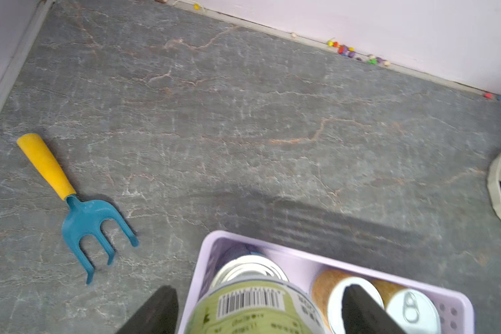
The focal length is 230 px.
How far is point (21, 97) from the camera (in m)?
0.34
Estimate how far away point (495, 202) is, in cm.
39.6
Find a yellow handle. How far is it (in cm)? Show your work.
Pixel: (31, 142)
Edges: (24, 135), (69, 194)
Apparent size = √((69 - 24)² + (194 - 135)²) = 74 px
True size ≈ 9.9 cm
Distance = focal length × true size / apparent size = 230 × 9.9 / 74 = 30.8 cm
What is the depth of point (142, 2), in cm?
40.1
